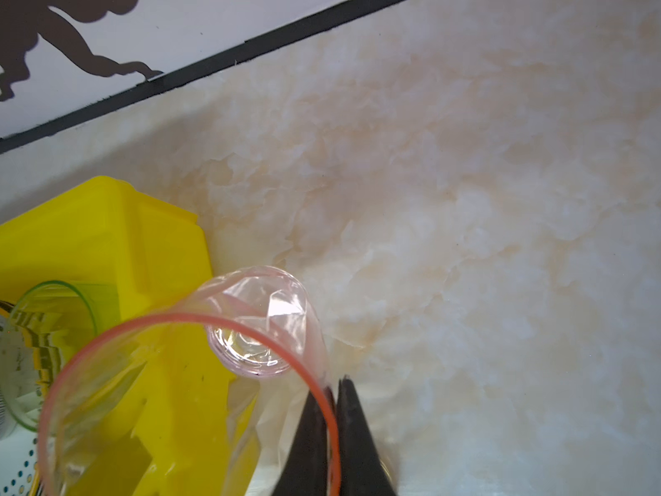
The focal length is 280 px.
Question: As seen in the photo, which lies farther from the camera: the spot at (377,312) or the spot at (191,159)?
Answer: The spot at (191,159)

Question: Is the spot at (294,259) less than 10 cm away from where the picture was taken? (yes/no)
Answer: No

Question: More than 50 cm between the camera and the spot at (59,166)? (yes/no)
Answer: No

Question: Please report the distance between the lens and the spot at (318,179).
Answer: 24.7 cm

